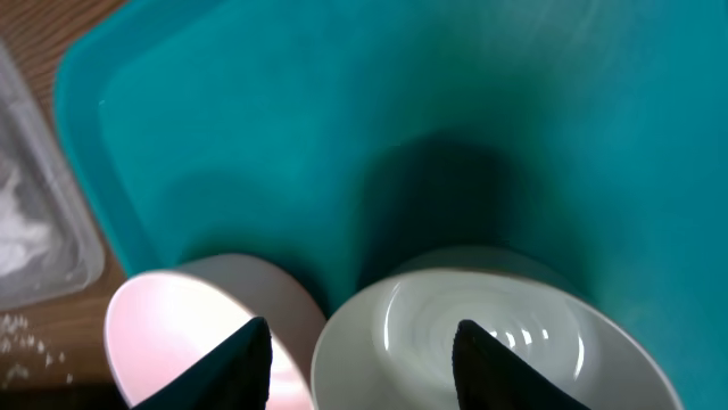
How much distance separates the camera from the pink bowl seen at 182,330 in mm? Roughly is fine. Number only.
=> 211
Checking: how far is the spot at 706,173 from my camera right now in mm? Roughly is fine. Number only.
=> 127
How far do you reckon the spot at 579,133 is from the pink bowl seen at 182,330 in mm? Roughly is fine. Number only.
=> 222
Is it the spot at 84,211 or the spot at 341,169 that's farther from the camera?
=> spot at 84,211
does the spot at 579,133 sit further than 72 millimetres away from the lens
Answer yes or no.
=> yes
